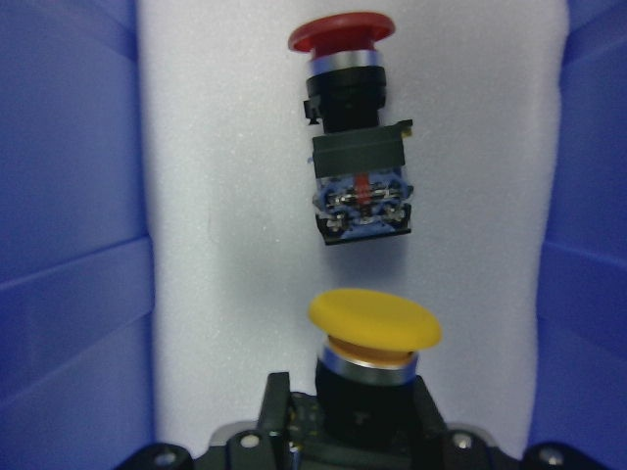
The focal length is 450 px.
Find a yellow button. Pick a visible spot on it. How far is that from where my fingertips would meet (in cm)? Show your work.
Where the fingertips would meet: pixel (351, 399), depth: about 16.0 cm
Yellow button: pixel (368, 318), depth: about 13.7 cm
Ahead = object depth - fingertip depth = 13.7 - 16.0 = -2.3 cm
Right of the fingertips: about 0.3 cm
Down from the fingertips: about -3.3 cm
Distance = sqrt(ahead^2 + right^2 + down^2) = sqrt((-2.3)^2 + 0.3^2 + (-3.3)^2) = 4.0 cm
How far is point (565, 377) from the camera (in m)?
0.177
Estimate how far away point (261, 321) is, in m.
0.201
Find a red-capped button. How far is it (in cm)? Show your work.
Position in the image: (347, 31)
Opposite edges: (288, 42), (394, 25)
Apparent size = sqrt((394 - 288)^2 + (42 - 25)^2) = 107 px
Physical size: about 3.7 cm
Depth = focal length * physical size / apparent size = 450 * 3.7 / 107 = 15.6 cm
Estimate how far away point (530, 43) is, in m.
0.181
